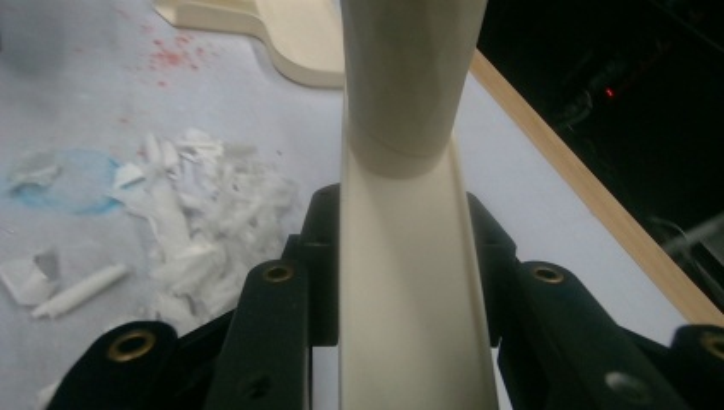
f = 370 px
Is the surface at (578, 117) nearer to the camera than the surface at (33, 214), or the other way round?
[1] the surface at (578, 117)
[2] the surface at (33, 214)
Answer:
2
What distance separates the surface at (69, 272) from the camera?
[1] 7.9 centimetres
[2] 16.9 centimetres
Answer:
2
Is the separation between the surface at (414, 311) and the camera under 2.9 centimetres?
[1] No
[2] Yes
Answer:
1
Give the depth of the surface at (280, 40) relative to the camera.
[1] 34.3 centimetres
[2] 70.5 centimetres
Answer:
1
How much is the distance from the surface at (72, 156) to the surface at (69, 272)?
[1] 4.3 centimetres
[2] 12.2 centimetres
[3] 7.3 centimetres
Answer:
3
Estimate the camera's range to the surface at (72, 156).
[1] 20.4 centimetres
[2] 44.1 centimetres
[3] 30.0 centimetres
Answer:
1
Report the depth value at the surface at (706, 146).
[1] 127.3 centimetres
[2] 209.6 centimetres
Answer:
1
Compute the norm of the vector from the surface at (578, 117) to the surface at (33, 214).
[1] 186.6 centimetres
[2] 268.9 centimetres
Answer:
1
